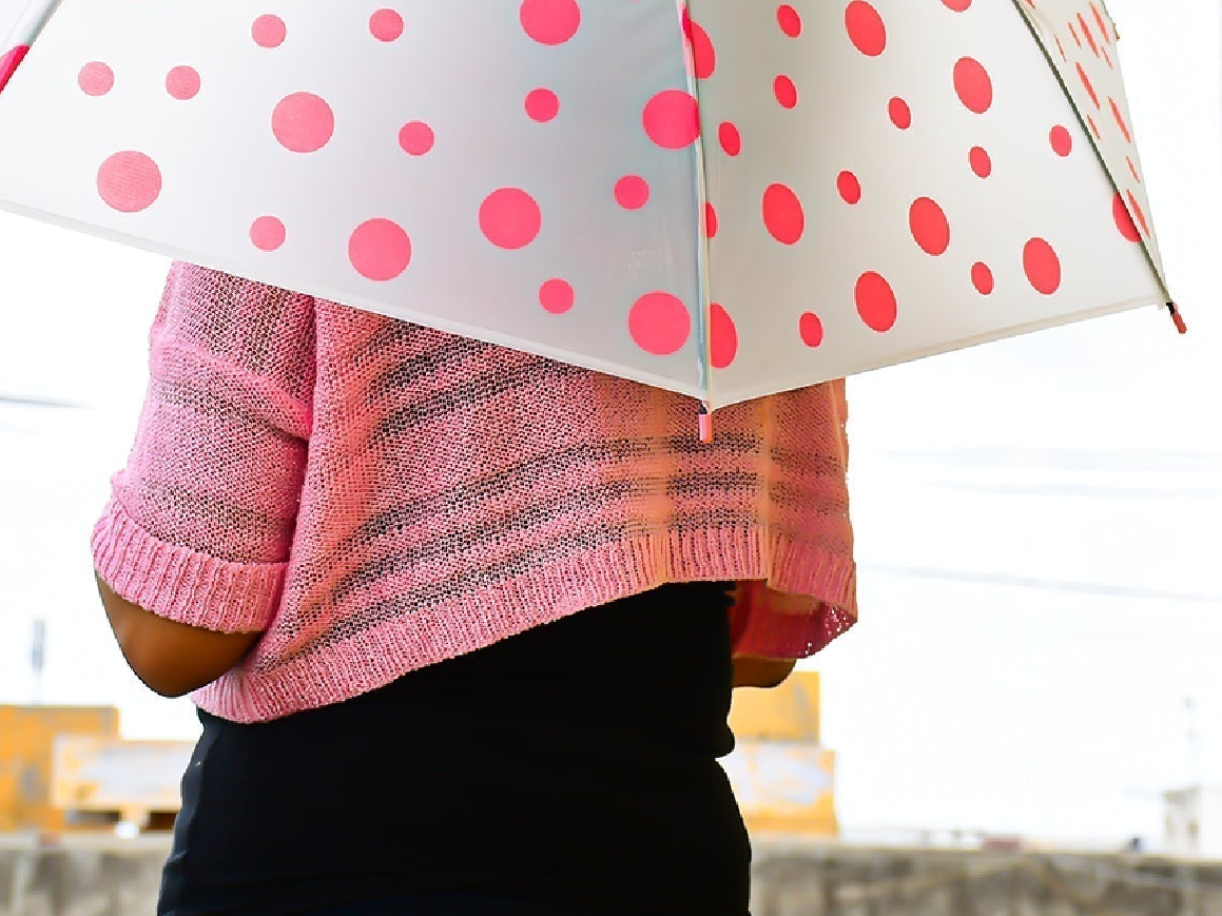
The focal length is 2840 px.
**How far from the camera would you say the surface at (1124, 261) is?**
Approximately 2.03 meters.

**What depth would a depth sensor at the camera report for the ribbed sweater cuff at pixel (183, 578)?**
Estimated at 1.75 meters.

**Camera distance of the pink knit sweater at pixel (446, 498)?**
1.81 meters from the camera.

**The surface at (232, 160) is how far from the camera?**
That's 1.65 meters.

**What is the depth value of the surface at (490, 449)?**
About 1.81 meters from the camera.

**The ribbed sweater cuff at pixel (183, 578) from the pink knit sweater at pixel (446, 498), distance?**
approx 0.18 meters

